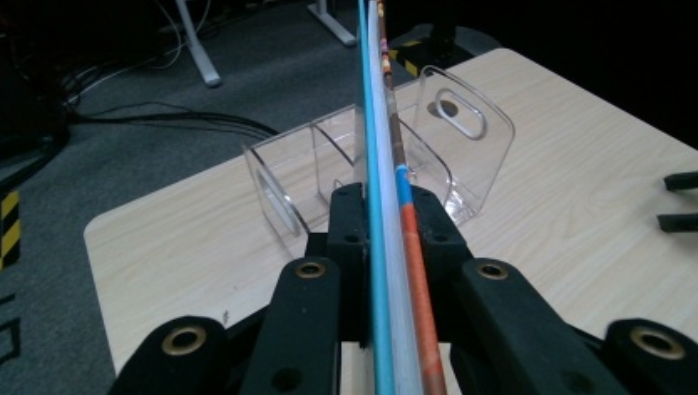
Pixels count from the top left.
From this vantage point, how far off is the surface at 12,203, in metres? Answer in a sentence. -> From the viewpoint of this photo, the surface at 12,203 is 1.292 m away.
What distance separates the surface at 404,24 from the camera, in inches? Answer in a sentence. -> The surface at 404,24 lies at roughly 66.3 in from the camera.
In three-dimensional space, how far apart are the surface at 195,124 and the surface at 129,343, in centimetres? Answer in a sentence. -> The 3D distance between the surface at 195,124 and the surface at 129,343 comes to 135.1 cm.
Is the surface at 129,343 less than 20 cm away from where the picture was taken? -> No
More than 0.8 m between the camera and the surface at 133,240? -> No
